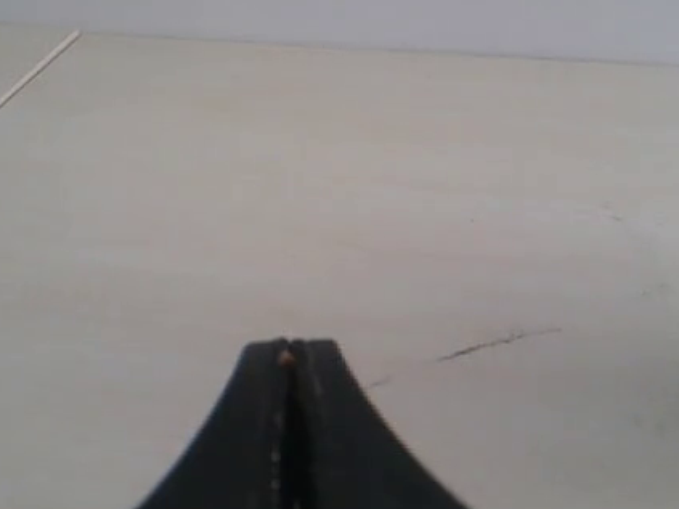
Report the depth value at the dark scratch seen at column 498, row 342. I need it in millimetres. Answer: 403 mm
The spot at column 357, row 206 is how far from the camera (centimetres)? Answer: 49.5 cm
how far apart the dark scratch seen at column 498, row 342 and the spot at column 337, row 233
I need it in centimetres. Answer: 11.8 cm
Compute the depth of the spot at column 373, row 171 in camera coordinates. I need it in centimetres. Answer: 53.0 cm
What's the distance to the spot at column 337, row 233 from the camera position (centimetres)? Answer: 47.2 cm
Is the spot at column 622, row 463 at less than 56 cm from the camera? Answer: yes
